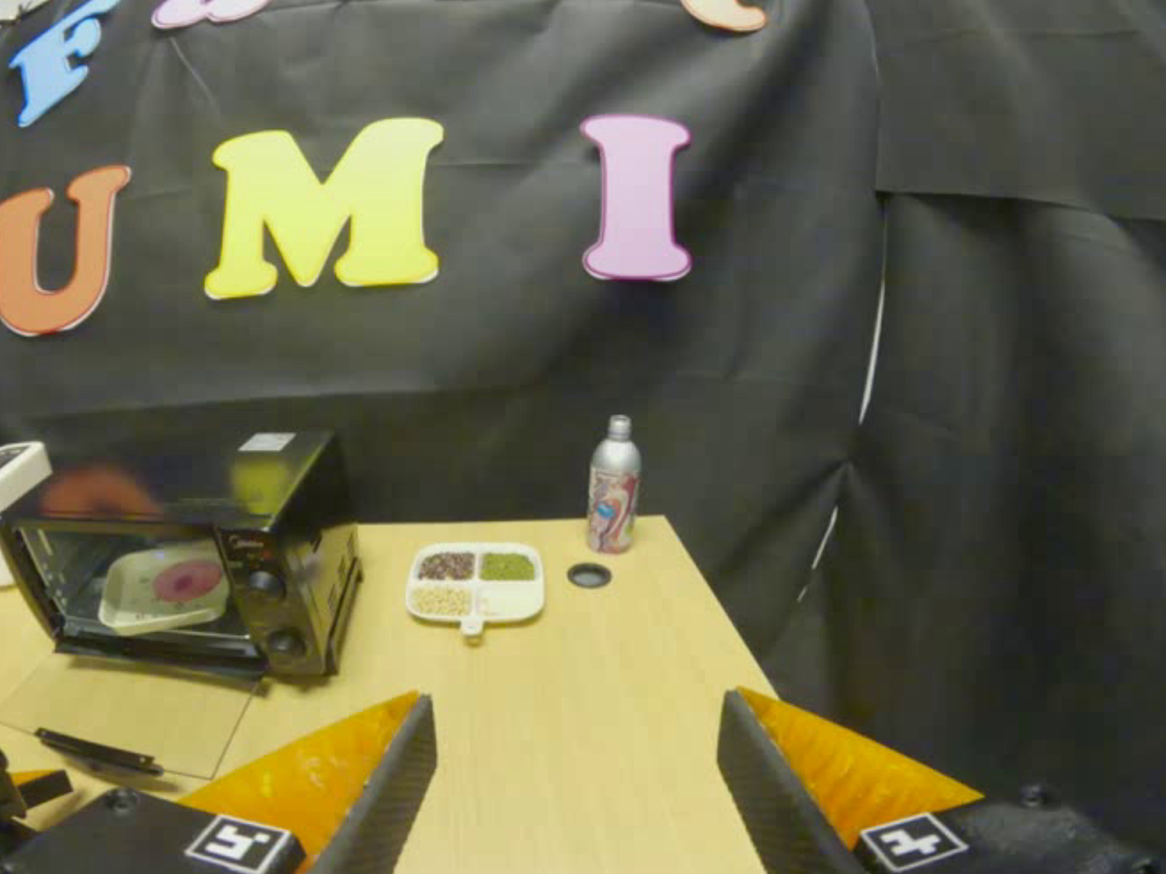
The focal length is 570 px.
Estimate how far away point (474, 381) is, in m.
0.761
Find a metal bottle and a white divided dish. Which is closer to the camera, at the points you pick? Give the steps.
Metal bottle: pixel (613, 476), depth ≈ 67.1 cm
White divided dish: pixel (495, 600), depth ≈ 60.5 cm
Depths: 60.5 < 67.1
Closer: white divided dish
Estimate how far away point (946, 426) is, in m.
0.669
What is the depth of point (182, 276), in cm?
61.3
